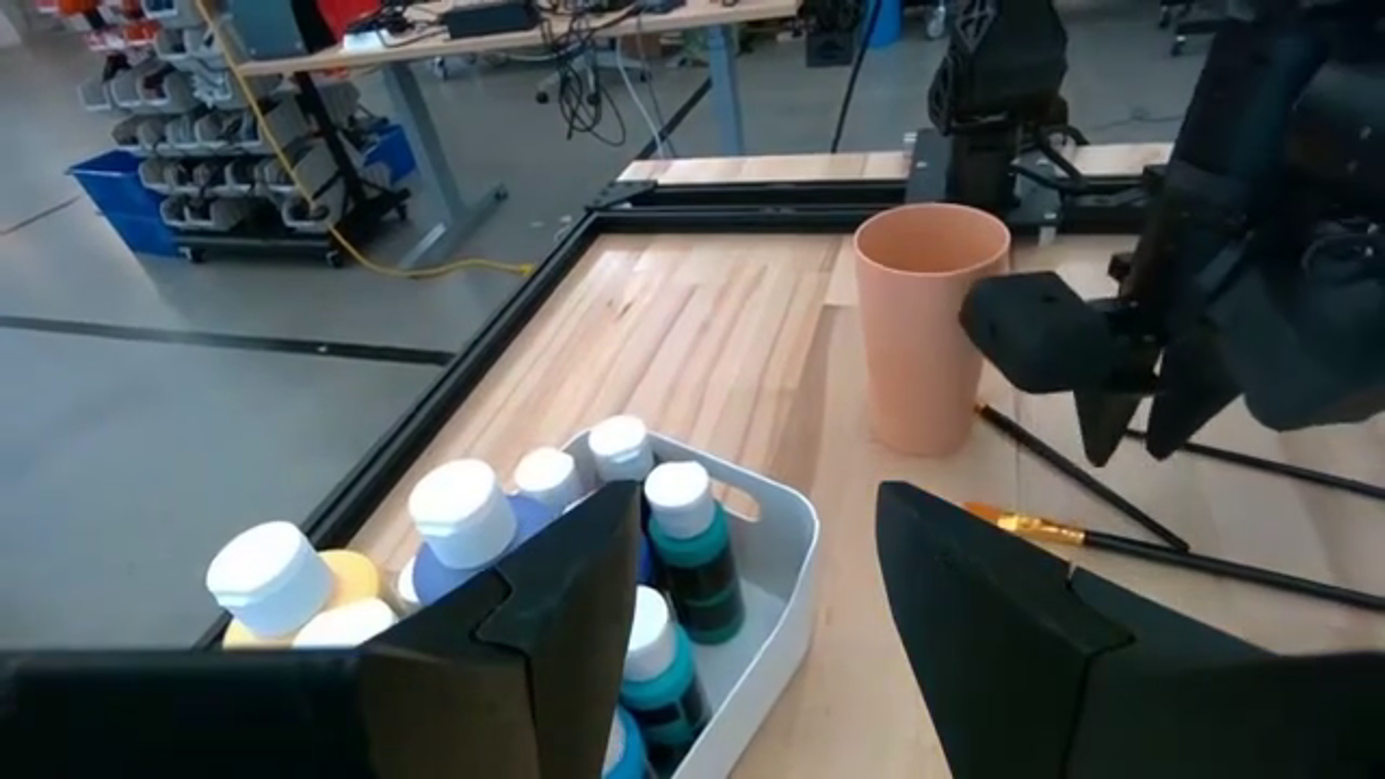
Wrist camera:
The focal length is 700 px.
the on-screen vertical direction for getting the orange-brown cup to the blue bottle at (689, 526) is down
Which way the blue bottle moves to reach the orange-brown cup, left or right in the image: right.
